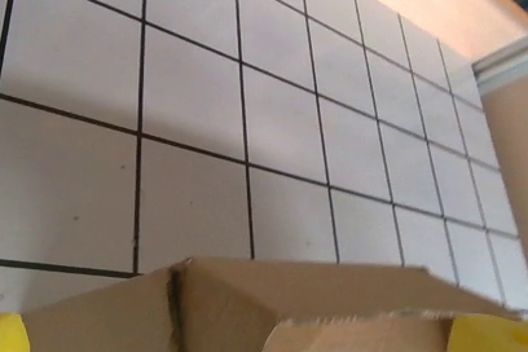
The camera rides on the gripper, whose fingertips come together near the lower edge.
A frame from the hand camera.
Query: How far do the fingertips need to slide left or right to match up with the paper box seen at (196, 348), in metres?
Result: left by 0.012 metres
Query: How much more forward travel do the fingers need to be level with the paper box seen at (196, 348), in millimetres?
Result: 50 millimetres
